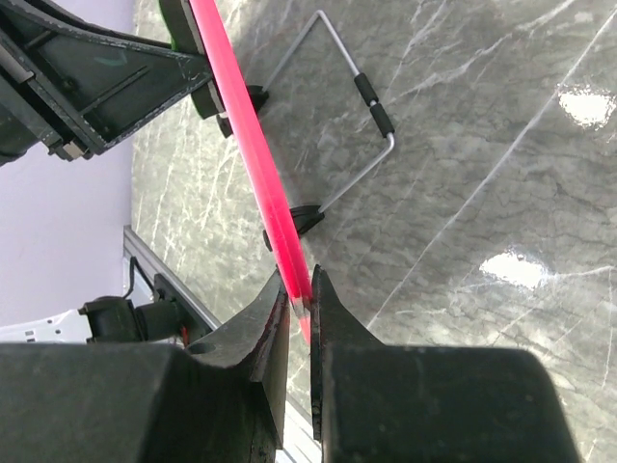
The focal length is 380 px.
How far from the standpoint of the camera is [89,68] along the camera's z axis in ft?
0.685

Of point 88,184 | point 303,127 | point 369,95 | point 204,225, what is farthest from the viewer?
point 88,184

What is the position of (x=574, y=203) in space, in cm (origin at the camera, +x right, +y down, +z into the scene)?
(14.5, -1.5, 21.1)

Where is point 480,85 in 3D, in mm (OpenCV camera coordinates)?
(105, -93, 241)

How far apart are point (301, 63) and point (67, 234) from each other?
0.639 metres

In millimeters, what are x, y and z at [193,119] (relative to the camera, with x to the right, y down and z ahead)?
(-173, -156, 532)

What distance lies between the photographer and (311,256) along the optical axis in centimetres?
37.8

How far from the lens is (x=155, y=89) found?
22.5 cm

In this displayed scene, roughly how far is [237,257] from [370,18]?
0.309 meters

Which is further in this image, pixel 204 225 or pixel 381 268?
pixel 204 225

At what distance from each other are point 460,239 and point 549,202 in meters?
0.061

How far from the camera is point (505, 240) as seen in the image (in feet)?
0.790

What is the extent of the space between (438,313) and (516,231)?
8.4 centimetres

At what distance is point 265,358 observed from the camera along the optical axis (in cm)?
7.1

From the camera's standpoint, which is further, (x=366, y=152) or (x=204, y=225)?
(x=204, y=225)

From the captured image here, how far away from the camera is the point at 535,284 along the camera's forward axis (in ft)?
0.756

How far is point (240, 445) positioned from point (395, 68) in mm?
284

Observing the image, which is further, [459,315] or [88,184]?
[88,184]

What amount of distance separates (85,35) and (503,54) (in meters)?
0.240

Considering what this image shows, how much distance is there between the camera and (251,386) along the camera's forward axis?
0.053 meters

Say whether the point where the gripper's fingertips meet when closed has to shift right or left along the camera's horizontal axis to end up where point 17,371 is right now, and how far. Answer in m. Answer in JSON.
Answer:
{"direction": "left", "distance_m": 0.021}

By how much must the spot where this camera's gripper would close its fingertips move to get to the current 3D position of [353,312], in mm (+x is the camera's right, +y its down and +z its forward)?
(39, 56, 196)

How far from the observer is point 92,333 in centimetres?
51.0

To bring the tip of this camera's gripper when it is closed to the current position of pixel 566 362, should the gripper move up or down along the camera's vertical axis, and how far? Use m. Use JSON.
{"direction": "down", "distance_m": 0.060}

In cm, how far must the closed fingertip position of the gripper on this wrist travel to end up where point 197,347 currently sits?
7.7

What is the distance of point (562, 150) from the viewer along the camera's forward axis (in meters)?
0.212

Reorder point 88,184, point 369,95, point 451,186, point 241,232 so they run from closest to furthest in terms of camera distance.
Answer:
1. point 451,186
2. point 369,95
3. point 241,232
4. point 88,184
